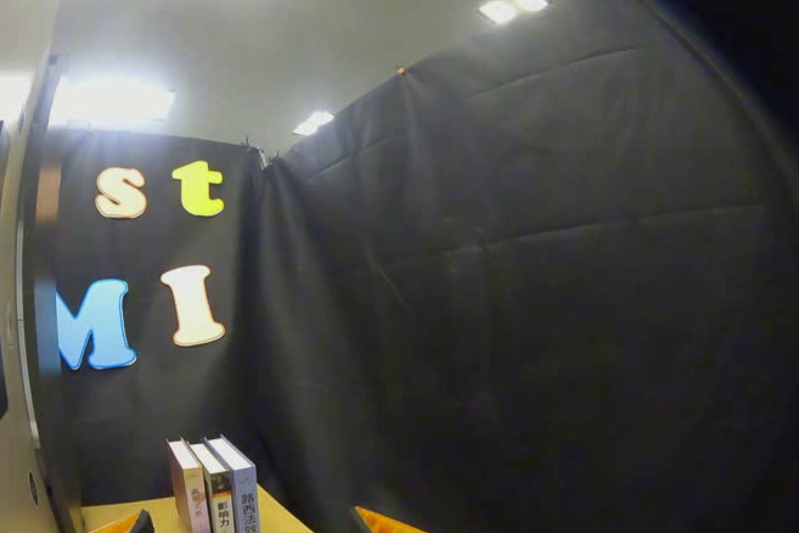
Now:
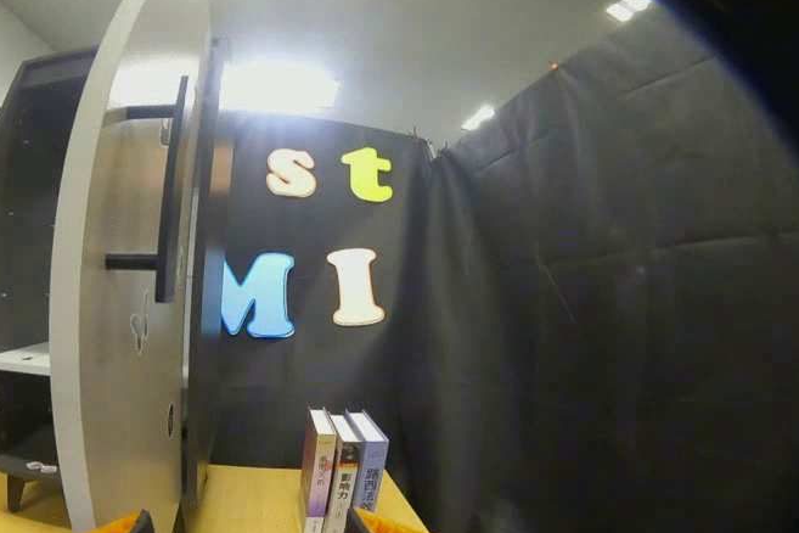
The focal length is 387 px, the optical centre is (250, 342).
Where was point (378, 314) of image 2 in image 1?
[219, 330]
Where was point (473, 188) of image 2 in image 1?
[304, 195]
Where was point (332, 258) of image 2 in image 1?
[166, 278]
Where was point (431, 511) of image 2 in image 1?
[312, 510]
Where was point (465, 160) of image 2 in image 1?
[296, 167]
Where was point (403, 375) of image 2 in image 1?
[252, 387]
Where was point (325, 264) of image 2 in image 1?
[160, 285]
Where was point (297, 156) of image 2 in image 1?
[127, 175]
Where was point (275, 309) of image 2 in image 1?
[114, 338]
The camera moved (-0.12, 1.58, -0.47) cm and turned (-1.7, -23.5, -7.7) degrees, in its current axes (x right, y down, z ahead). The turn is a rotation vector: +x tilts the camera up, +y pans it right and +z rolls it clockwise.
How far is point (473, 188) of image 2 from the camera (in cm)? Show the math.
Match in image 1: (304, 195)
Lens distortion: too large to triangulate
Depth by eye ≈ 38.3 cm
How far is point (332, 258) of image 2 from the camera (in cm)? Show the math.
Match in image 1: (166, 278)
Lens distortion: too large to triangulate
Depth by eye ≈ 47.5 cm
